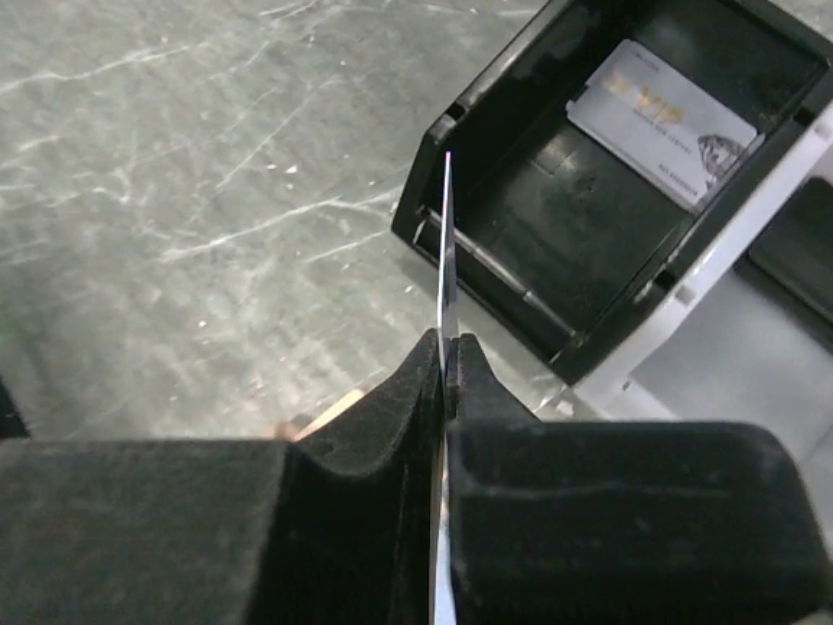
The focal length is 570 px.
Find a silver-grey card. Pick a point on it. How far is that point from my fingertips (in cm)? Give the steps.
Where the fingertips would meet: at (460, 338), depth ≈ 14.9 cm
Silver-grey card: at (661, 111), depth ≈ 30.6 cm
Forward = object depth - fingertip depth = 30.6 - 14.9 = 15.7 cm
Right of the fingertips ≈ 10.5 cm
Down from the fingertips ≈ -10.5 cm
Distance = √(forward² + right² + down²) = √(15.7² + 10.5² + (-10.5)²) = 21.6 cm
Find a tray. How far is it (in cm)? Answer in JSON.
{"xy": [507, 62], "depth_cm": 24.6}
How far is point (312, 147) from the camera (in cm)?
33.4
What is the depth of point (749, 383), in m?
0.286
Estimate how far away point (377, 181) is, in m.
0.326
